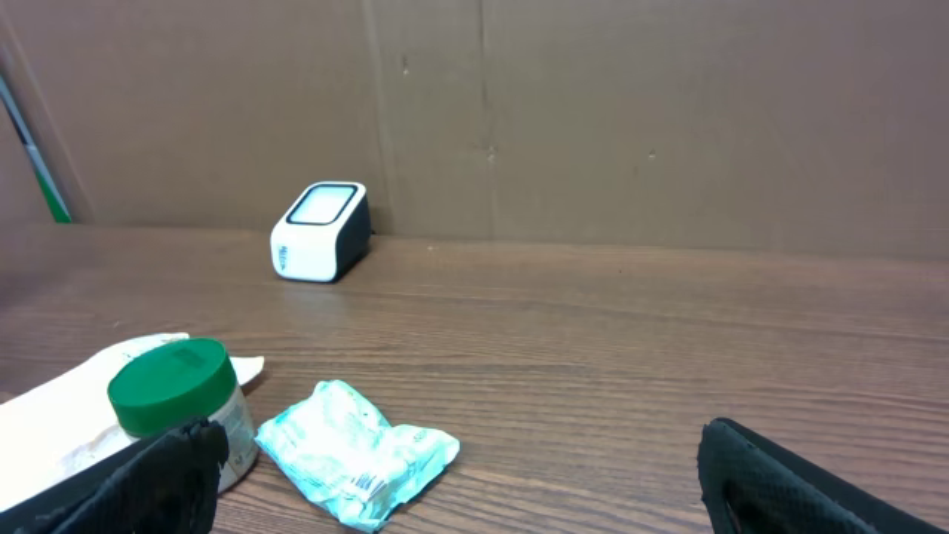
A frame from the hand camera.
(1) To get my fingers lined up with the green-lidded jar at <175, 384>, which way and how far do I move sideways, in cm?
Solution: left by 17.3 cm
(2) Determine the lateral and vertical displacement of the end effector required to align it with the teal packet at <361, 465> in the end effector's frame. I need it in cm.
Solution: left by 6.8 cm, down by 16.2 cm
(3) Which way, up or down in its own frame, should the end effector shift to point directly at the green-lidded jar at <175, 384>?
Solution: down
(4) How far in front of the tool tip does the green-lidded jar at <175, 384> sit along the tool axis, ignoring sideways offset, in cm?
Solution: 15.2 cm
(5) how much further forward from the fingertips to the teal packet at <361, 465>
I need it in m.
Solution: 0.144 m
